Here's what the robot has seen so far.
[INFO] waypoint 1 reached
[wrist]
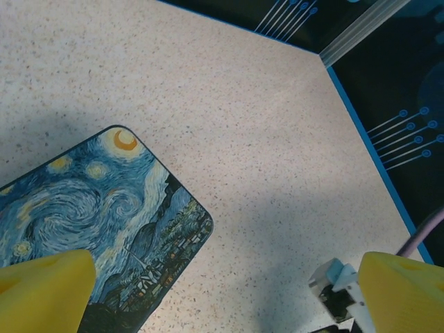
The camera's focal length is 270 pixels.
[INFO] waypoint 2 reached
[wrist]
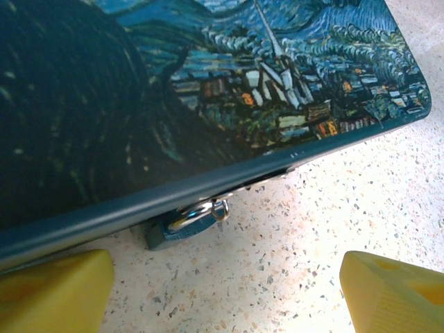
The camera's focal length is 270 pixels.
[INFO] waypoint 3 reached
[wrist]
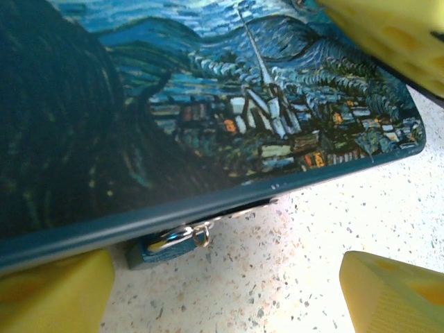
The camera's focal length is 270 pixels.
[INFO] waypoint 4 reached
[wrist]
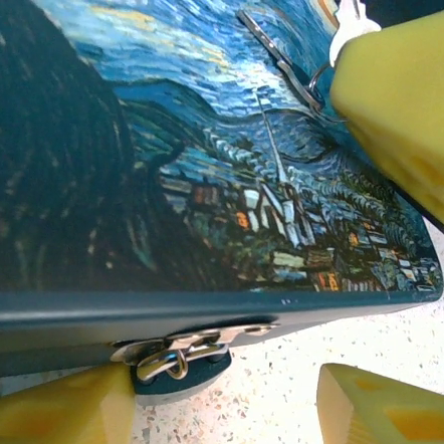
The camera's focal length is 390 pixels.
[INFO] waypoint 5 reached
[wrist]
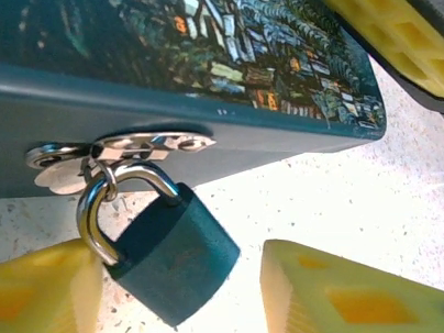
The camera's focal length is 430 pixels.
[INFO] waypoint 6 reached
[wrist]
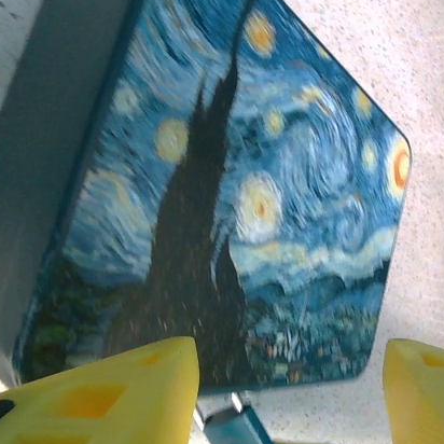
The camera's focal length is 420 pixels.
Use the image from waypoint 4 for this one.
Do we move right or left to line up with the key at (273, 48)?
From what I can see, right.

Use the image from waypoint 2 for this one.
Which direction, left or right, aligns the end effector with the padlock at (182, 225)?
Easy: left.

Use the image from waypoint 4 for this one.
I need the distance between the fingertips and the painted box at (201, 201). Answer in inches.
2.0 inches away.

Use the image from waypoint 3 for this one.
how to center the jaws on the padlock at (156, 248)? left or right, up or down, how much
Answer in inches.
Go 0.9 inches to the left and 0.3 inches up.

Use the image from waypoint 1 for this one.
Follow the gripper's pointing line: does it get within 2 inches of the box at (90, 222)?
no

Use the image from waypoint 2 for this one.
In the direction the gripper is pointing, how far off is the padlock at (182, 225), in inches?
The padlock at (182, 225) is 0.3 inches ahead.

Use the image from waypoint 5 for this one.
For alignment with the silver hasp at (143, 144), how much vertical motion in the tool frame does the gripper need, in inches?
Looks like 1.3 inches up.

